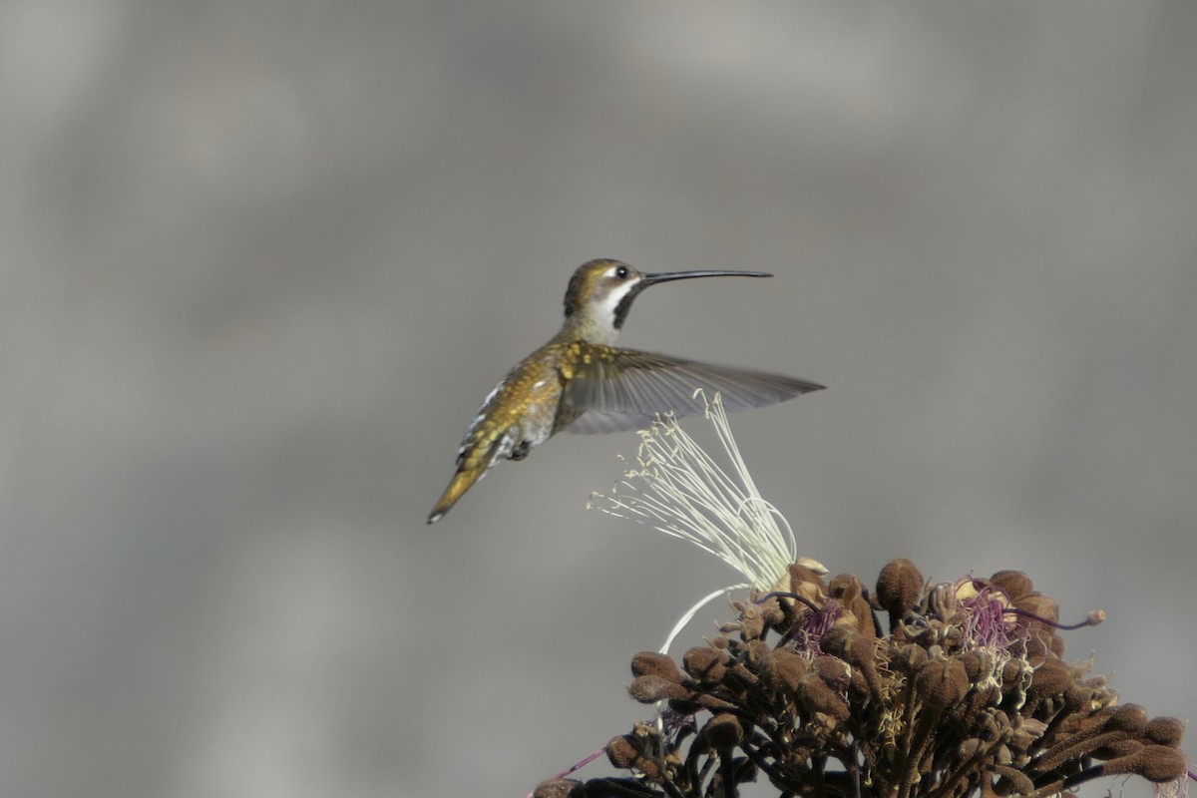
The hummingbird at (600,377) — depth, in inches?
22 inches
